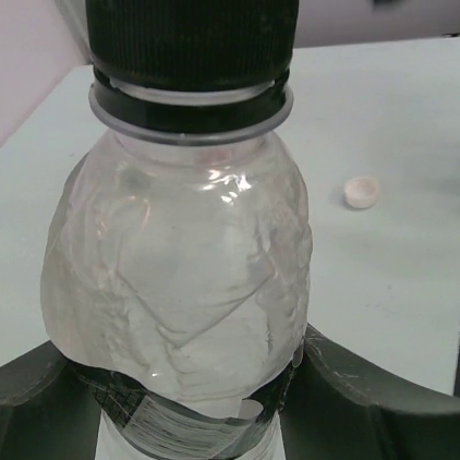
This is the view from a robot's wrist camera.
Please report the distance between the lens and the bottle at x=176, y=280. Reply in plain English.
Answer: Maybe 7.4 centimetres.
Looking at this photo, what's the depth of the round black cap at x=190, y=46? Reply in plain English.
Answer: Depth: 5.6 centimetres.
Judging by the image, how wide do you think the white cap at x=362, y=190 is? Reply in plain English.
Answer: It's about 3.3 centimetres across.
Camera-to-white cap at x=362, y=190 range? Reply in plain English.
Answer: I'd say 42.1 centimetres.
